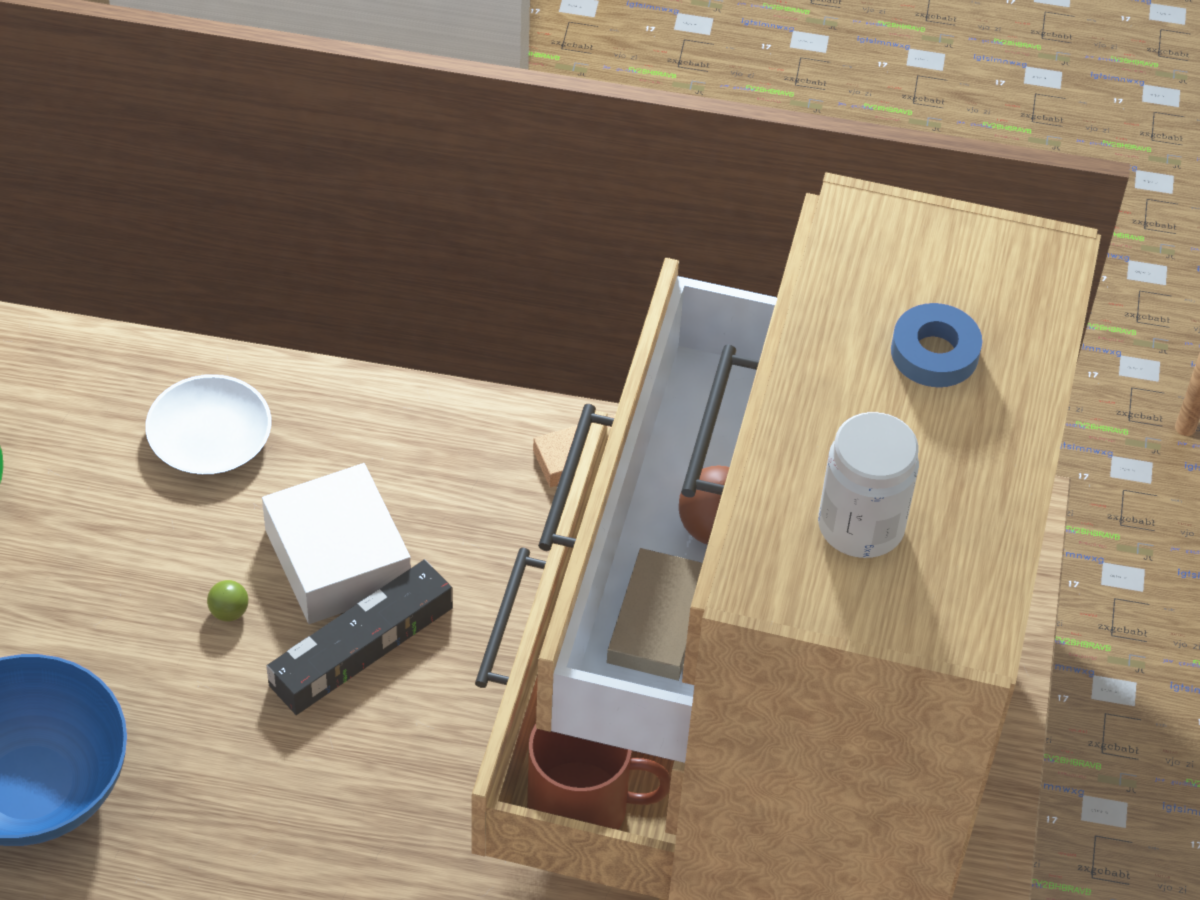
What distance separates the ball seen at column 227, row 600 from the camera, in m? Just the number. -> 2.63
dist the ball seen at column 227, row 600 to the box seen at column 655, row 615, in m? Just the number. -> 0.57
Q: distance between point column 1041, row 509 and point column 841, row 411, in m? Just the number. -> 0.17
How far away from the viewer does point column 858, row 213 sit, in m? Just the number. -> 2.21
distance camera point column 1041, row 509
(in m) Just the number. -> 2.04
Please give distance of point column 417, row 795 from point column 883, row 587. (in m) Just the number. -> 0.71
